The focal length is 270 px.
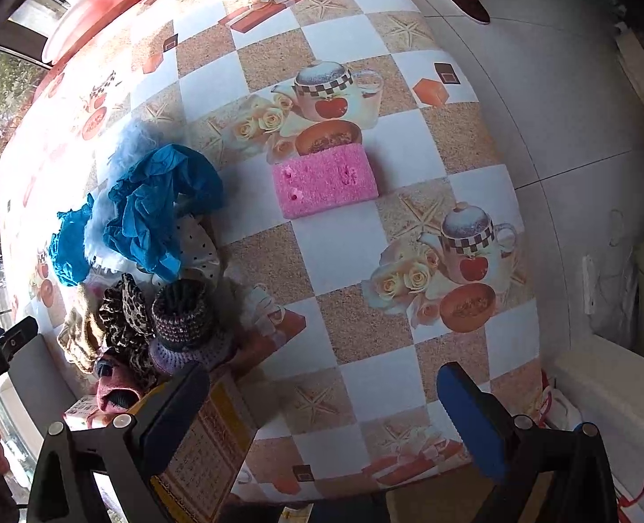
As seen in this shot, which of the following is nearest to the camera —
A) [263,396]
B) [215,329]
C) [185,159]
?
[185,159]

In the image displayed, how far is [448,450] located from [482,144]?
296 millimetres

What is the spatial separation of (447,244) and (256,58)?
24.3 cm

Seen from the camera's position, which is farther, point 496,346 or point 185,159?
point 496,346

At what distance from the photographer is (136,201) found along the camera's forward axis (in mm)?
135

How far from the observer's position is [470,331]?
206 mm

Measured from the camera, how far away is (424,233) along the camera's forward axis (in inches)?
8.11

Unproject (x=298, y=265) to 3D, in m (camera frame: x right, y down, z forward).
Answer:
(-0.018, 0.003, 0.215)

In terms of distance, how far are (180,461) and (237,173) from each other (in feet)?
0.72

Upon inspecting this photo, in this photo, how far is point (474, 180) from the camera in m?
0.20

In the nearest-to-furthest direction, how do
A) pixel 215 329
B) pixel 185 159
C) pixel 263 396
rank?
pixel 185 159
pixel 215 329
pixel 263 396

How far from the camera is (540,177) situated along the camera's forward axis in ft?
2.30

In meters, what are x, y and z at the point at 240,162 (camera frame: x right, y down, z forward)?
(-0.068, -0.084, 0.214)

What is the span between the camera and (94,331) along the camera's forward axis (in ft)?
0.60

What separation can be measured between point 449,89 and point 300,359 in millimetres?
276

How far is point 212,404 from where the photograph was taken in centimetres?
18.0

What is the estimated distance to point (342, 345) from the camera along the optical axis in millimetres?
218

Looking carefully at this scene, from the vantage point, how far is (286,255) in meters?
0.22

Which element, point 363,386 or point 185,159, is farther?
point 363,386

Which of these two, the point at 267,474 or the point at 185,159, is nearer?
the point at 185,159

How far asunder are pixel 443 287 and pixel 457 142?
124mm

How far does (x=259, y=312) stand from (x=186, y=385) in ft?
0.43

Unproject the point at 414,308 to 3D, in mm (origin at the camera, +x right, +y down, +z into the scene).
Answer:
(74, 37, 211)
